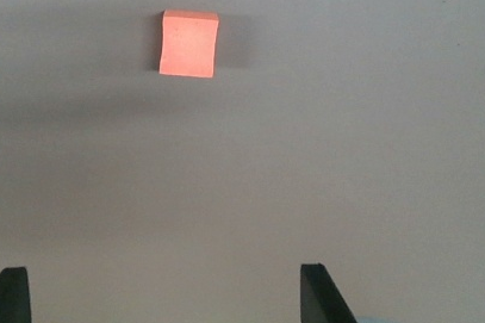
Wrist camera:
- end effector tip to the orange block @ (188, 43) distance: 13.8 inches.
